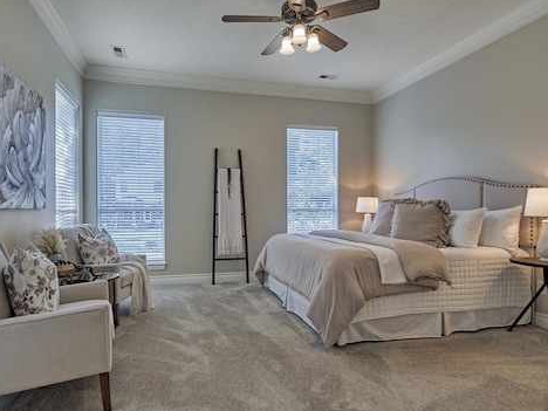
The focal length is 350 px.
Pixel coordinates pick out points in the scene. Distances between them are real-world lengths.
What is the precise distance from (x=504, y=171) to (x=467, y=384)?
2.30m

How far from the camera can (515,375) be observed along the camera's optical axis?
232 centimetres

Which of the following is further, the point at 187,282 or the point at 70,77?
the point at 187,282

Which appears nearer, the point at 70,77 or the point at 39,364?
the point at 39,364

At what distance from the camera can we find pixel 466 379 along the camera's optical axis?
7.36 feet

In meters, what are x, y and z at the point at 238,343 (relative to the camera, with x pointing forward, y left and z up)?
(2.75, 0.29, -1.09)

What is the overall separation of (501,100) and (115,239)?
474cm

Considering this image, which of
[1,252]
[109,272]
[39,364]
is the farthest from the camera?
[109,272]

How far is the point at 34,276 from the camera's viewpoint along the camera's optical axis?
182 centimetres

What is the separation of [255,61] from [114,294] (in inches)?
122

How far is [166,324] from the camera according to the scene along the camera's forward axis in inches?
124

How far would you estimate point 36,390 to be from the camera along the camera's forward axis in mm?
2003

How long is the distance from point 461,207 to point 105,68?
4.62m

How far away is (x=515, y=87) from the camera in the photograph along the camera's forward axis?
3497 millimetres

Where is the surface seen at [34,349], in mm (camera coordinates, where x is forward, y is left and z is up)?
(1627, 1150, -690)

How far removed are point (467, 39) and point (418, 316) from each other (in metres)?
2.99

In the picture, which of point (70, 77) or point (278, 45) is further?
point (70, 77)

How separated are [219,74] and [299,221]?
241 centimetres

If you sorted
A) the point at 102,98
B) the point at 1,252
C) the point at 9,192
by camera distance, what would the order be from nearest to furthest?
the point at 1,252 < the point at 9,192 < the point at 102,98

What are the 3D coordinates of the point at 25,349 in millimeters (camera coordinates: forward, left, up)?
(1609, 1183, -684)

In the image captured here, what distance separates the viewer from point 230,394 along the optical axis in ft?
6.63

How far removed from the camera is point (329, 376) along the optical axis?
225 cm

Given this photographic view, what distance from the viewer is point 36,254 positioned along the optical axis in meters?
1.99
